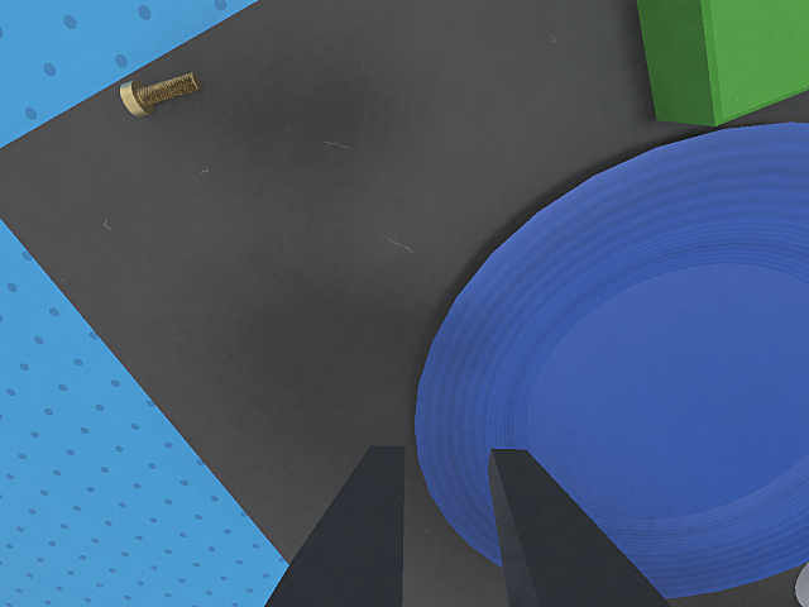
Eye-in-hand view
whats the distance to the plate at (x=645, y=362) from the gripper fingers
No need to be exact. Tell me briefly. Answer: Distance from the fingertips to the plate at (x=645, y=362): 0.15 meters.
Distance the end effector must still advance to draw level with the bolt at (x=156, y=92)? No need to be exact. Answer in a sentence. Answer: In the pointing direction, the distance still to close between the jaws and the bolt at (x=156, y=92) is 0.09 meters.
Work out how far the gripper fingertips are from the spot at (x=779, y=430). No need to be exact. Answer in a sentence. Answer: From the end effector fingertips to the spot at (x=779, y=430) it is 0.22 meters.
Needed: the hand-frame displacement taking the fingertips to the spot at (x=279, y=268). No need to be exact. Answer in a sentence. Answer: In gripper coordinates, the offset from the fingertips to the spot at (x=279, y=268) is 0.07 meters left, 0.01 meters up and 0.10 meters forward.
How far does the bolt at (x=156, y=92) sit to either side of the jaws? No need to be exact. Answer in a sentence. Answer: The lateral offset of the bolt at (x=156, y=92) from the gripper fingertips is 0.10 meters left.
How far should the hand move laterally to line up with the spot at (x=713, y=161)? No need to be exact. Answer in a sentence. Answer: The left/right gap between the gripper fingers and the spot at (x=713, y=161) measures 0.10 meters right.
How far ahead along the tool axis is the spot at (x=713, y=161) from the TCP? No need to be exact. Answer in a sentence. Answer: The remaining forward travel before the fingers are even with the spot at (x=713, y=161) is 0.09 meters.
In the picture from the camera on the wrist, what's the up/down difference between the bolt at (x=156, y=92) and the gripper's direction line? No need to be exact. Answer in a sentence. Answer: In the tool frame, the up-or-down offset from the tool line to the bolt at (x=156, y=92) is 0.08 meters up.
